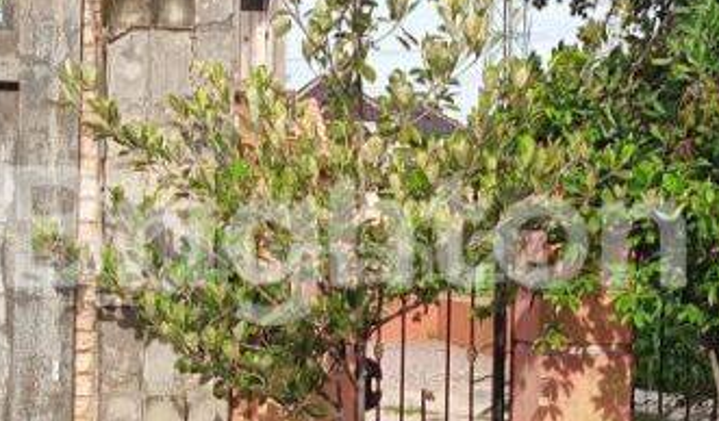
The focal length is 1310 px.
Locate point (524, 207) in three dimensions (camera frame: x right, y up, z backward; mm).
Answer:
(688, 13, -5463)

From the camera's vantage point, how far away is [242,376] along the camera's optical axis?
5.43m

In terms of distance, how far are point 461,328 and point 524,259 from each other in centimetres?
1531

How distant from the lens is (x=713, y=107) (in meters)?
6.40

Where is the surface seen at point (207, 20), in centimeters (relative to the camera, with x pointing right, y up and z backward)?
(-77, 96, -663)

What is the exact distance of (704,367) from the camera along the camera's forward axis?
24.6 ft

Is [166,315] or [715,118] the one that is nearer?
[166,315]

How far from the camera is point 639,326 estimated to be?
21.3 feet

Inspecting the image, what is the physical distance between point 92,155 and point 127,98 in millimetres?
332

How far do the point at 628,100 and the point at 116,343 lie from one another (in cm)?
292

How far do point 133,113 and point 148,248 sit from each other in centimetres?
123

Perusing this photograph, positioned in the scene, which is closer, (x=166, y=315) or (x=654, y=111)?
(x=166, y=315)

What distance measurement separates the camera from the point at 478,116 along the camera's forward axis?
5.30 m

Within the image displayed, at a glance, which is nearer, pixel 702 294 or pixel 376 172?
pixel 376 172

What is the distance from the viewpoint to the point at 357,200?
533 centimetres

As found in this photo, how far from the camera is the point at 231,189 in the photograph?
208 inches

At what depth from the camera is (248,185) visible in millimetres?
5318

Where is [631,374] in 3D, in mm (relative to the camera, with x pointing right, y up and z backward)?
(1398, -845, -6724)

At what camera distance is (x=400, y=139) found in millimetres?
5372

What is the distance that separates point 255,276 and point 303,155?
0.59 meters

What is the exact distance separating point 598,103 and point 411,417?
8.47m
